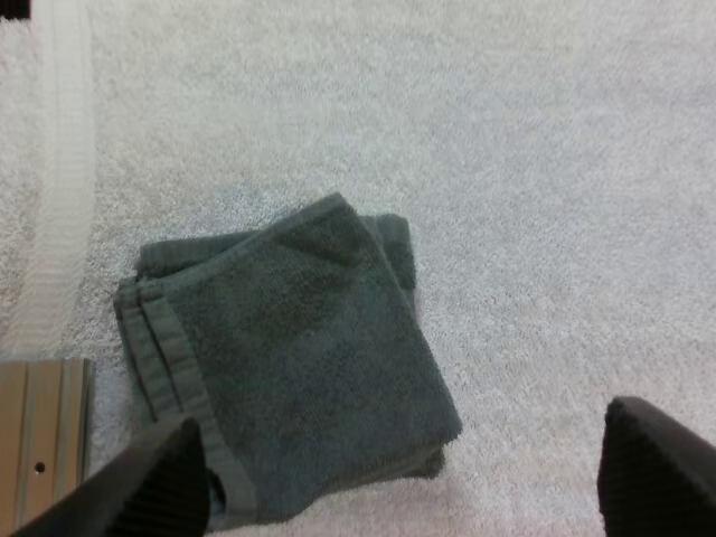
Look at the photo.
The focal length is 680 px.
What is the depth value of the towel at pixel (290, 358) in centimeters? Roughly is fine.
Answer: 36 centimeters
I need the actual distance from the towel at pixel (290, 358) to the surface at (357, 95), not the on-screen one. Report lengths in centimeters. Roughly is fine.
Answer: 19 centimeters
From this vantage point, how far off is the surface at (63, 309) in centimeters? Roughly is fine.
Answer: 42 centimeters
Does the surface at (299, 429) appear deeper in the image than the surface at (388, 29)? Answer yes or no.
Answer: no
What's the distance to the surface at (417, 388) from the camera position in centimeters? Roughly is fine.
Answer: 34 centimeters
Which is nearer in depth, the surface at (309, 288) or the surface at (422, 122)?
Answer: the surface at (309, 288)
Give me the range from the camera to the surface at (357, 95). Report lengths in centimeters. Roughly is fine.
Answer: 45 centimeters
